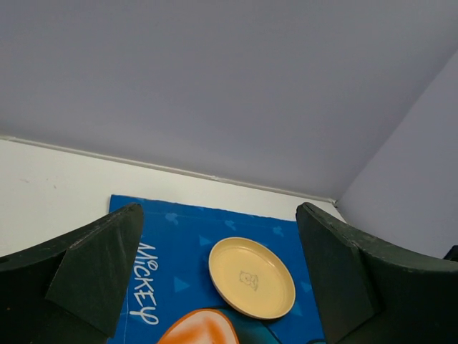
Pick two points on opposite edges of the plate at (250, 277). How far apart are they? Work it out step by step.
Real size ≈ 19.7 cm
Opposite edges: (216, 243), (285, 313)
Size in the image = √((285 − 216)² + (313 − 243)²) = 98 px
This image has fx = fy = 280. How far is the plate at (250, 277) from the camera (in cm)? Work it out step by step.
Depth = focal length × real size ÷ size in the image = 280 × 19.7 ÷ 98 = 56.3 cm
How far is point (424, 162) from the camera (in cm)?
86.4
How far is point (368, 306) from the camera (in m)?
0.075
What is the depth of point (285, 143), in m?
0.894
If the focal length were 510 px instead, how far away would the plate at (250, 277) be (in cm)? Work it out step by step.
Depth = focal length × real size ÷ size in the image = 510 × 19.7 ÷ 98 = 102.5 cm
